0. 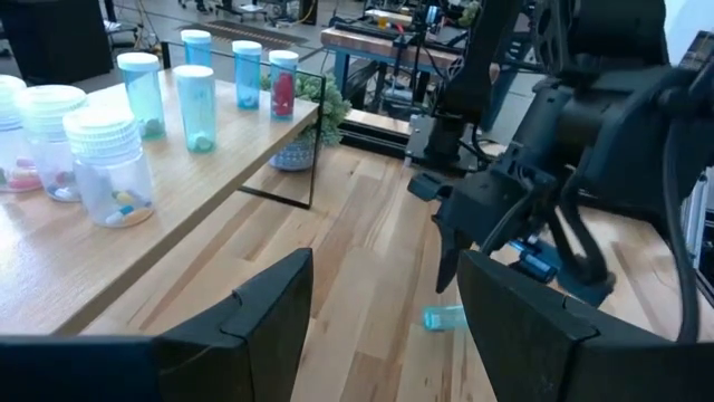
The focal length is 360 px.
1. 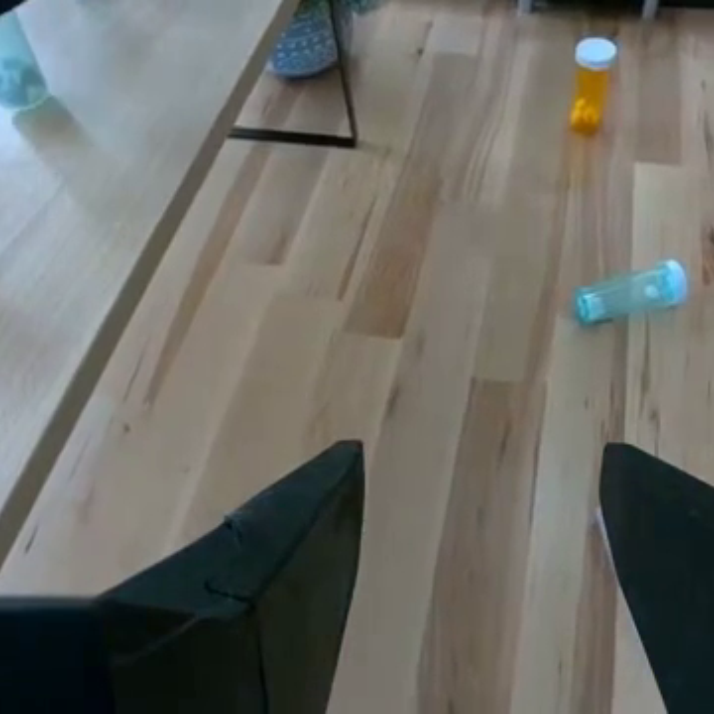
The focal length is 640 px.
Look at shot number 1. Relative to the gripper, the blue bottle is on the right.
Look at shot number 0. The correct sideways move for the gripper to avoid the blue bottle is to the right.
